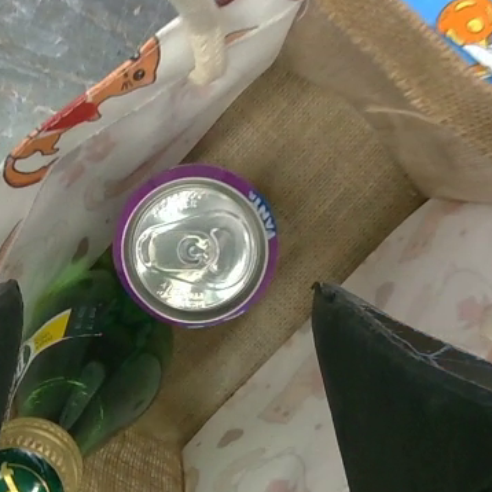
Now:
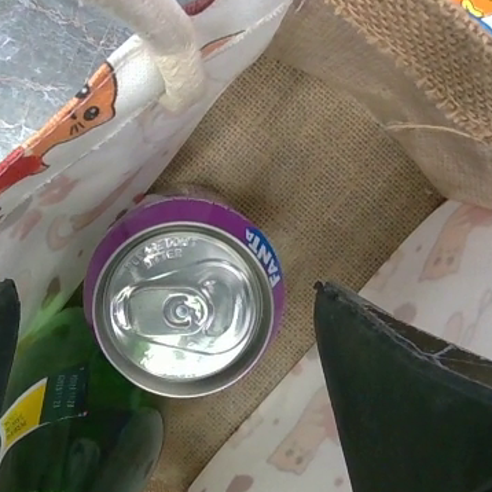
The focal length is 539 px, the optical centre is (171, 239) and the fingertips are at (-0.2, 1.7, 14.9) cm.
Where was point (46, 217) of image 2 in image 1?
[86, 174]
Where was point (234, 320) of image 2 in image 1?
[234, 262]
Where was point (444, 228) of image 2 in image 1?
[422, 220]
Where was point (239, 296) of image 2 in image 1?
[241, 242]
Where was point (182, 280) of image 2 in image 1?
[196, 226]
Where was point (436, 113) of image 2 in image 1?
[405, 103]
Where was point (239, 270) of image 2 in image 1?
[242, 221]
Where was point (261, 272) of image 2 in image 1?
[260, 225]
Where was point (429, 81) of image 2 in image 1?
[398, 74]
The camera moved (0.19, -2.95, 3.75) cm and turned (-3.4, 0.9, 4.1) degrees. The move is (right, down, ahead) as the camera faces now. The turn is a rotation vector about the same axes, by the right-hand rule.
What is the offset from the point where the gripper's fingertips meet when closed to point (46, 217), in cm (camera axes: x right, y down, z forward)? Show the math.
In image 1: (86, 174)
Lens distortion: small
Without the rotation = (86, 174) rotated by (3.4, -0.9, -4.1) degrees = (71, 148)
Shift in y = 148 − 217 = -69 px
Pixels from centre = 148 − 239 = -91 px
Depth = (focal length × move down − pixels from centre × move ahead) / shift = (539 × (-2.95) − (-91) × 3.75) / (-69) = (-1590.05 − (-341.25)) / (-69) = -1248.8 / (-69) = 18.1 cm
Right of the camera = (x − centre x) × depth / focal length = (46 − 171) × 18.1 / 539 = -4.2 cm
Down from the camera = (y − centre y) × depth / focal length = (217 − 239) × 18.1 / 539 = -0.7 cm
Offset = (right, down, depth) − fingertips = (-4.2, -0.7, 18.1) − (-0.2, 1.7, 14.9) = (-4.0, -2.4, 3.2) cm
Between the fingers? no
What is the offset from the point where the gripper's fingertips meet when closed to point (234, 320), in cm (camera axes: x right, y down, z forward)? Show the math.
In image 1: (234, 262)
Lens distortion: small
Without the rotation = (234, 262) rotated by (3.4, -0.9, -4.1) degrees = (226, 226)
Shift in y = 226 − 320 = -94 px
Pixels from centre = 226 − 239 = -13 px
Depth = (focal length × move down − pixels from centre × move ahead) / shift = (539 × (-2.95) − (-13) × 3.75) / (-94) = (-1590.05 − (-48.75)) / (-94) = -1541.3 / (-94) = 16.4 cm
Right of the camera = (x − centre x) × depth / focal length = (234 − 171) × 16.4 / 539 = 1.9 cm
Down from the camera = (y − centre y) × depth / focal length = (320 − 239) × 16.4 / 539 = 2.5 cm
Offset = (right, down, depth) − fingertips = (1.9, 2.5, 16.4) − (-0.2, 1.7, 14.9) = (2.1, 0.8, 1.5) cm
Between the fingers? maybe
